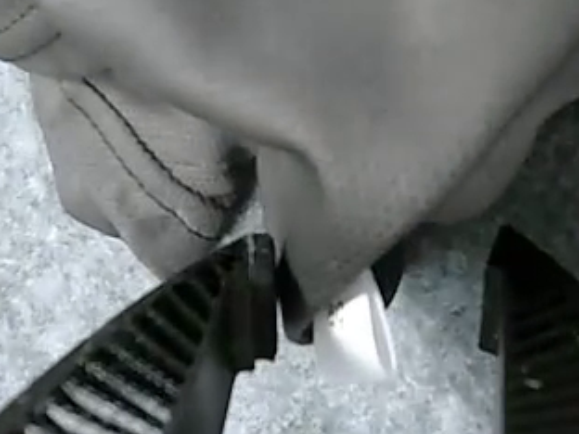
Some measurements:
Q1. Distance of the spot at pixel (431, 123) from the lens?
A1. around 10.3 centimeters

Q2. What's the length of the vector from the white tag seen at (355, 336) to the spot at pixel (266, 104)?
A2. around 3.5 centimeters

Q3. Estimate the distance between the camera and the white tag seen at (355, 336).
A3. around 11.8 centimeters

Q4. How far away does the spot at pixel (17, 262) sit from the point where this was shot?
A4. around 19.5 centimeters

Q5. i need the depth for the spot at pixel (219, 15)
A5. around 10.6 centimeters

